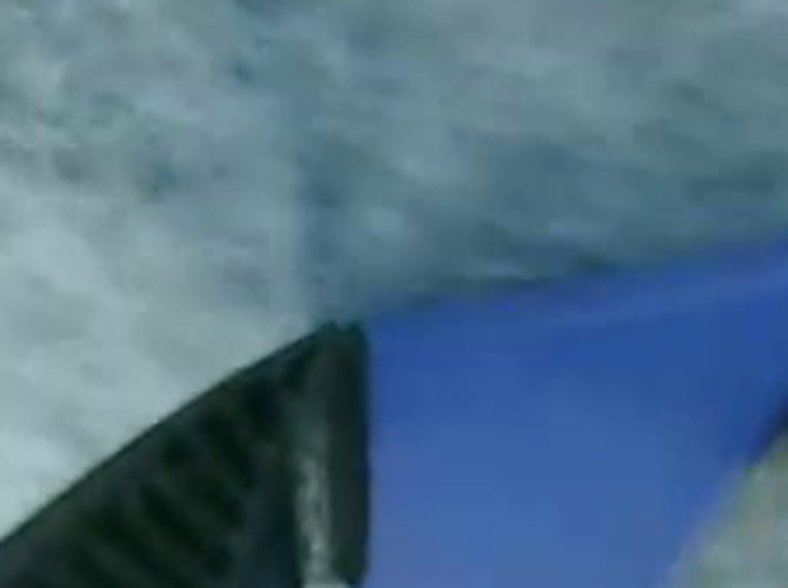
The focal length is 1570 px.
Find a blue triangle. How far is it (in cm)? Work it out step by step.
Position in the image: (565, 428)
Edge pixels: (367, 350), (674, 566)
Span in pixels = √((674 - 367)² + (566 - 350)²) = 375 px
True span ≈ 2.7 cm
Depth = focal length × true span / span in pixels = 1570 × 2.7 / 375 = 11.3 cm
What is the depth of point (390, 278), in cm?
11.4
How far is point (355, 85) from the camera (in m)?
0.110
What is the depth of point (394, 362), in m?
0.111
